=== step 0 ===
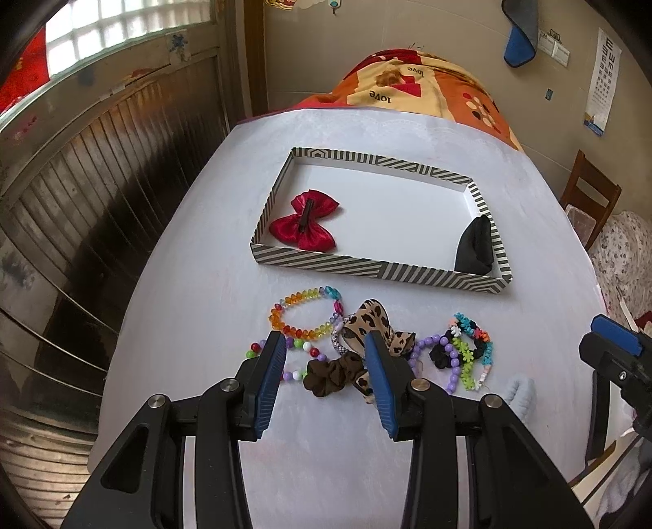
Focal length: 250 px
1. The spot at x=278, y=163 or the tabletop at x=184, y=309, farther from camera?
It's the spot at x=278, y=163.
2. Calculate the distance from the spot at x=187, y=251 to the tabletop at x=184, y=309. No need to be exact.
Approximately 3 inches.
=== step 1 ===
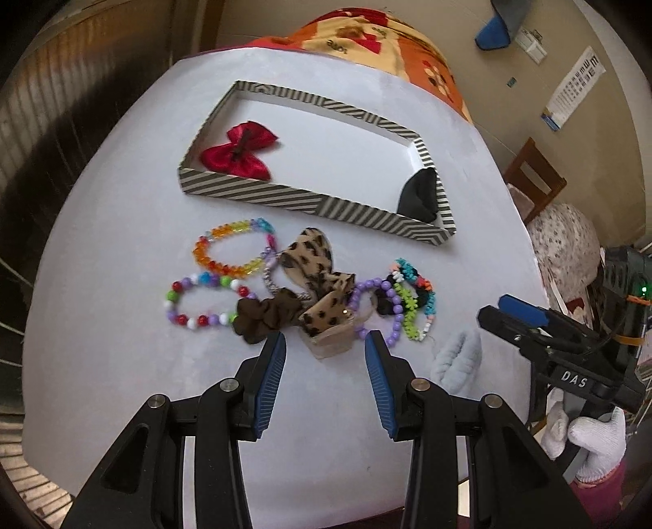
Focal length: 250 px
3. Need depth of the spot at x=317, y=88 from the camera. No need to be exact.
Roughly 15 inches.
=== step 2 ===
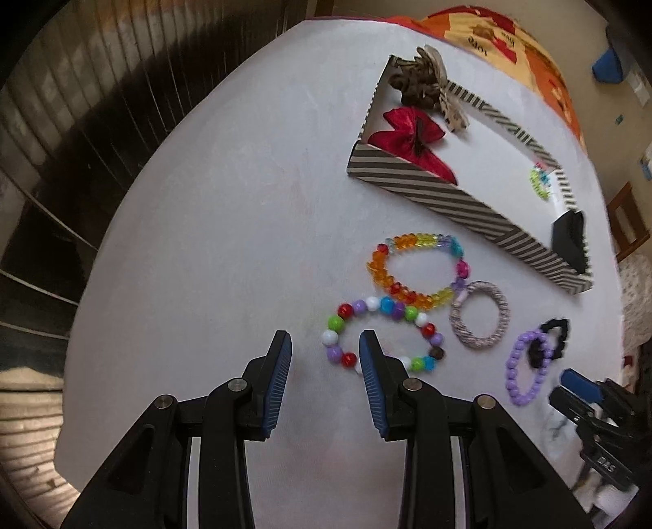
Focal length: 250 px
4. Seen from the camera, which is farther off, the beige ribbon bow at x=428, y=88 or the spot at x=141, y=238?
Looks like the beige ribbon bow at x=428, y=88.
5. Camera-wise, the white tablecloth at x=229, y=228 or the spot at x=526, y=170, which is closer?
Looks like the white tablecloth at x=229, y=228.
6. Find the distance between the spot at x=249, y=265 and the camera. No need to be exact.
It's 6 inches away.
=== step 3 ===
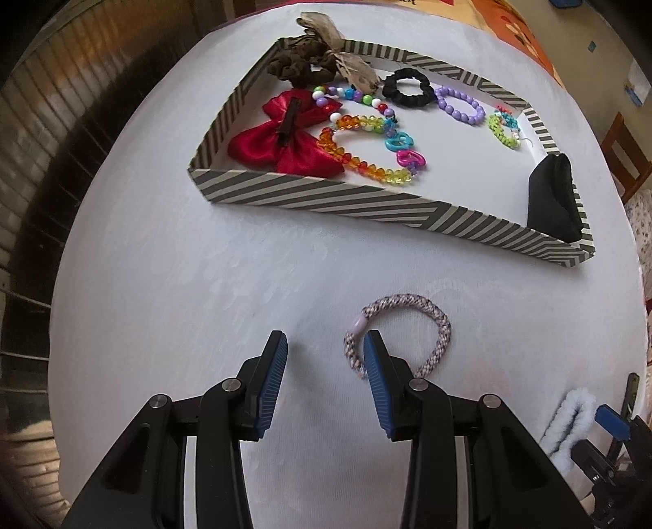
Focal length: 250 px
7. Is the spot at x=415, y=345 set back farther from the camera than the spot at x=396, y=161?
Nope
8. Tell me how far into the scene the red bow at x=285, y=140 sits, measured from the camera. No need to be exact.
About 6 inches.
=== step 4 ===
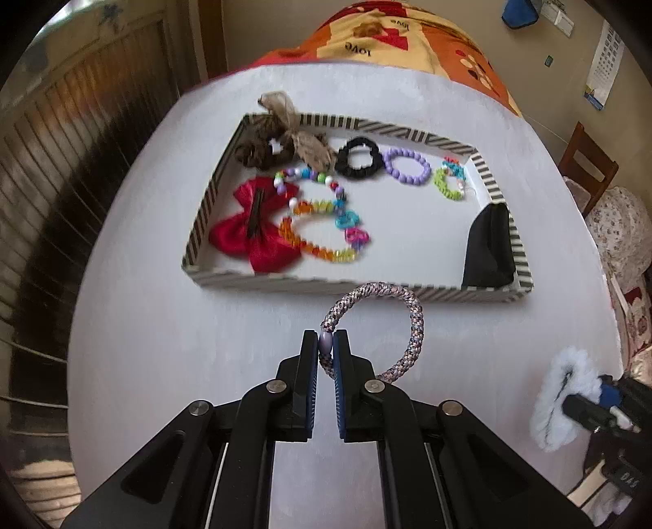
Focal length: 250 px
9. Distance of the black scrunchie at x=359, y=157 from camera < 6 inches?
Nope
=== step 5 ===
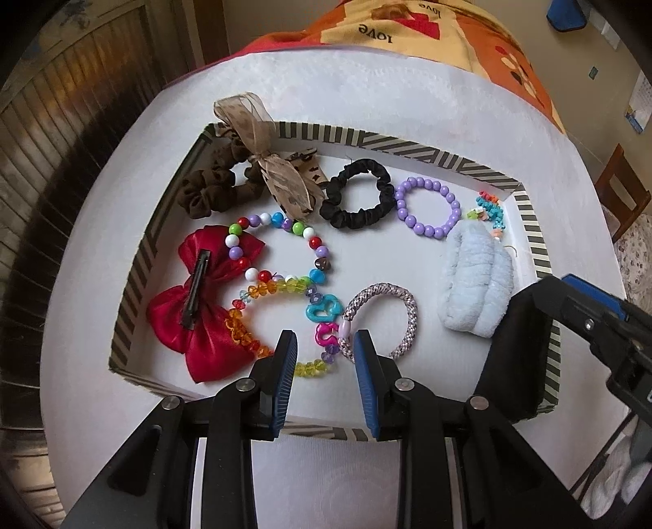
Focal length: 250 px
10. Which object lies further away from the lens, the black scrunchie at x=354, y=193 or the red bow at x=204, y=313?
I'd go with the black scrunchie.
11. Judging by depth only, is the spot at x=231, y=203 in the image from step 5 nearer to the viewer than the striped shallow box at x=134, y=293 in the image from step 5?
Nope
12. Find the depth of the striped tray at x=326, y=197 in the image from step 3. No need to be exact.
It's 5 inches away.
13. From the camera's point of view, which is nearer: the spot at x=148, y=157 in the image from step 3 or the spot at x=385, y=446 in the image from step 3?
The nearer one is the spot at x=385, y=446 in the image from step 3.
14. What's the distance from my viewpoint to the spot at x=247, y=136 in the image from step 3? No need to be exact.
Close to 6 inches.
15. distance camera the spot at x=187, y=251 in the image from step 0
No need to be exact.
About 12 inches.
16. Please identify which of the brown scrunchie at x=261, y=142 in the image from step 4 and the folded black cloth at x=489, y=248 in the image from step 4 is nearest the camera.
The folded black cloth is nearer.
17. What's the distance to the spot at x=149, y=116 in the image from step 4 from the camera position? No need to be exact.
14 inches from the camera.
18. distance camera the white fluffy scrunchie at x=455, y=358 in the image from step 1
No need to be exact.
It's 8 inches away.
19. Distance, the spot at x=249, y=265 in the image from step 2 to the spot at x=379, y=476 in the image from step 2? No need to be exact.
It's about 6 inches.
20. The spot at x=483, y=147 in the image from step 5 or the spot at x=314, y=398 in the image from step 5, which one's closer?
The spot at x=314, y=398 in the image from step 5, I think.
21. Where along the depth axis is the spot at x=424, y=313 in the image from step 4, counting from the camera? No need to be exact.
Approximately 8 inches.
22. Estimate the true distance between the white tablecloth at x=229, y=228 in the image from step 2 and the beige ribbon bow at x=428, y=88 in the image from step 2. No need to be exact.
Approximately 11 inches.
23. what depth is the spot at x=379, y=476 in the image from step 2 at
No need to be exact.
Around 5 inches.
